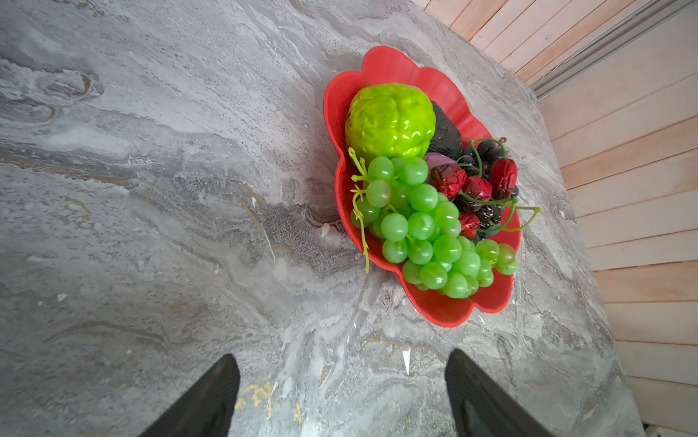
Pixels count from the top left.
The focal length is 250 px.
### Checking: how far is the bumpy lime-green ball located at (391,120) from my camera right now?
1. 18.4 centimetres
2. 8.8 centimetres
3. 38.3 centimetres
1. 18.4 centimetres

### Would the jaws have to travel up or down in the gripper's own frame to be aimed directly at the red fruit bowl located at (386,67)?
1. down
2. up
2. up

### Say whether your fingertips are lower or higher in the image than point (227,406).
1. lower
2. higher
2. higher

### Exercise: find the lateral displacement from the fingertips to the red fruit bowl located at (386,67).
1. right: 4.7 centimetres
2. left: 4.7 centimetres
1. right: 4.7 centimetres

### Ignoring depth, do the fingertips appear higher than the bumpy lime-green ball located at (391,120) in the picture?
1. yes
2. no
2. no

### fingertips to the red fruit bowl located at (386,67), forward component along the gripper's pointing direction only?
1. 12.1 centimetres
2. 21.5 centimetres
2. 21.5 centimetres

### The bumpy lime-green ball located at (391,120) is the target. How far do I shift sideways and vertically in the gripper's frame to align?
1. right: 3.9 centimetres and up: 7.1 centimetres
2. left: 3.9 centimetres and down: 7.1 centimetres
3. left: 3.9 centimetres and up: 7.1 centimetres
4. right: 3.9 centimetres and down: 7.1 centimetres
1. right: 3.9 centimetres and up: 7.1 centimetres

